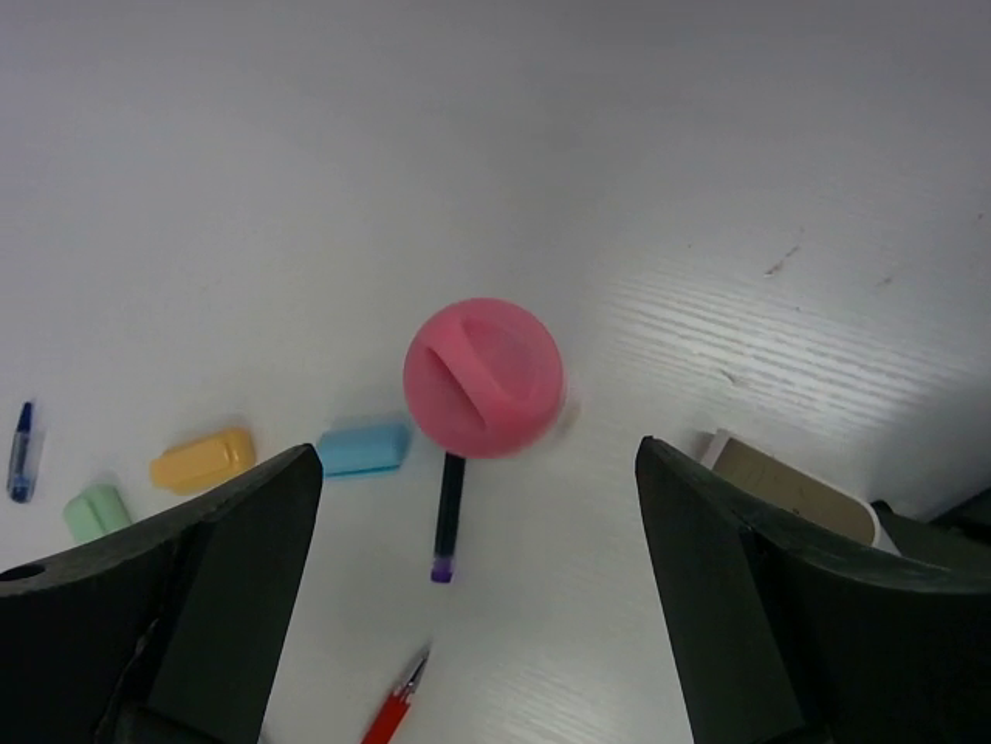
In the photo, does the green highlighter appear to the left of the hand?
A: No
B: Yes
B
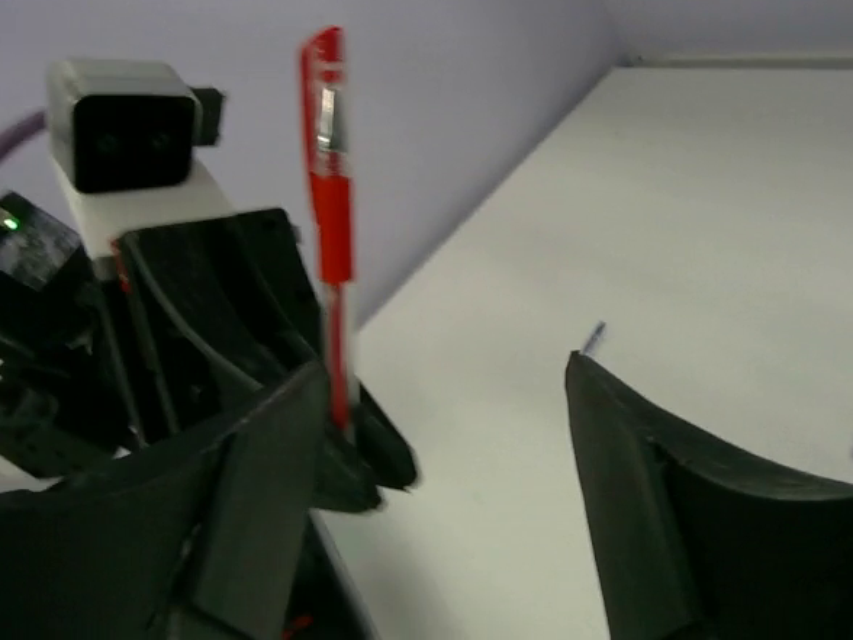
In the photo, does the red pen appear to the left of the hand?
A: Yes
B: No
A
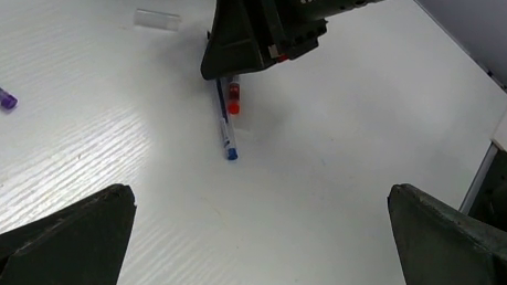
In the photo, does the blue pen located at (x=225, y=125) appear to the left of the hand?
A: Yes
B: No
A
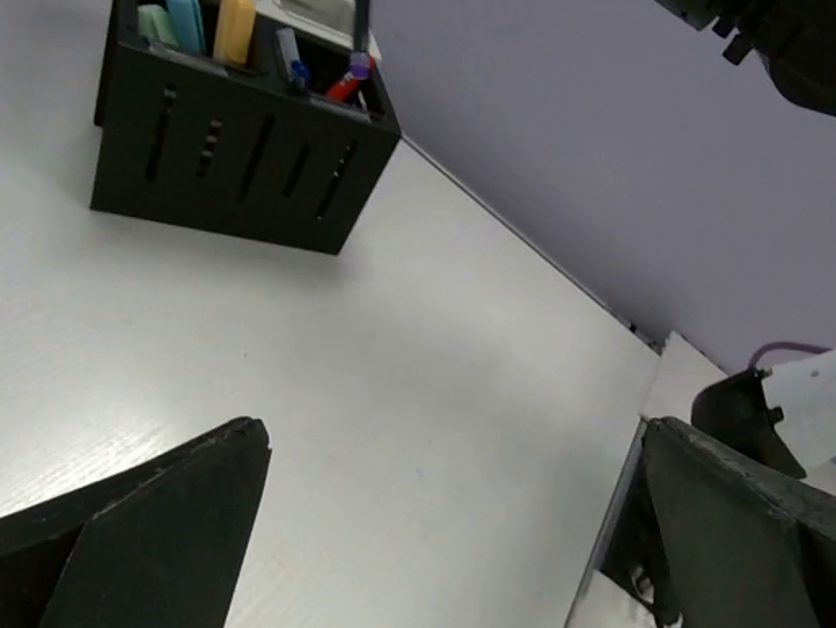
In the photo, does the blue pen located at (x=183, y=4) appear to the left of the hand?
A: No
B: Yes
B
